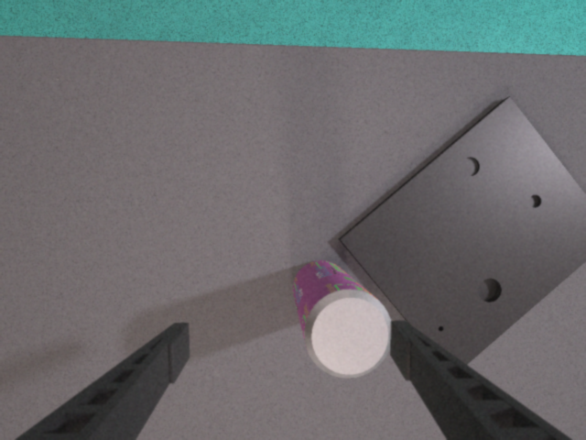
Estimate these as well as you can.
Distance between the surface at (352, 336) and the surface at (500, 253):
8 in
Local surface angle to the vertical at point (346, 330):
90°
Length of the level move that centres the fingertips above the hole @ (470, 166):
8 in
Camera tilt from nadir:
3°
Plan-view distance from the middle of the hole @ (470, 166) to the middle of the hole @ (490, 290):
5 in
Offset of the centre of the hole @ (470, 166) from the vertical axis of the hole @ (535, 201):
3 in
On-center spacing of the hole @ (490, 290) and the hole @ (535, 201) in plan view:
4 in
